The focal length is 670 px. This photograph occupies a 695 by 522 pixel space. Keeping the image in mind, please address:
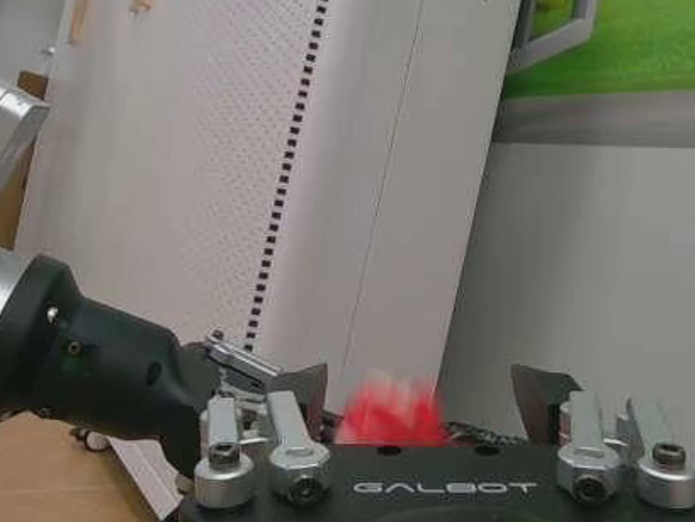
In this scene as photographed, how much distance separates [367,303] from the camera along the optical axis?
2.660 ft

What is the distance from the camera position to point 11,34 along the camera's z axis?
281.2 cm

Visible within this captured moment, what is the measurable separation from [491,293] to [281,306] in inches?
21.54

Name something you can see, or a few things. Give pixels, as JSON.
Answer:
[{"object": "red-and-white wrapper", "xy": [393, 412]}]

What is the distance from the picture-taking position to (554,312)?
3.485ft

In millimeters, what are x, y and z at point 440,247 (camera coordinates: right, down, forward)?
(122, -18, 860)

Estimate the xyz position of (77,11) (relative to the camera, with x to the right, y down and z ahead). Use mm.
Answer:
(-890, -827, 2197)

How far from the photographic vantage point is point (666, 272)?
0.905 m

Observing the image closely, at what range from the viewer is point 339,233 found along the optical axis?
76.9cm

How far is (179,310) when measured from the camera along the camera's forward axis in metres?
0.933

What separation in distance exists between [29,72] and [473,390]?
222.1cm

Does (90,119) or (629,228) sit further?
(90,119)

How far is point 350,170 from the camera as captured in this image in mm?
762

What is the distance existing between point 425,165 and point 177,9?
0.730 meters

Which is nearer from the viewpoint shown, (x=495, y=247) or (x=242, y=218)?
(x=242, y=218)

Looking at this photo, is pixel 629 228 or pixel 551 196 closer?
pixel 629 228

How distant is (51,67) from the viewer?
2468 millimetres

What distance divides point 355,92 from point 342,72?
0.091ft
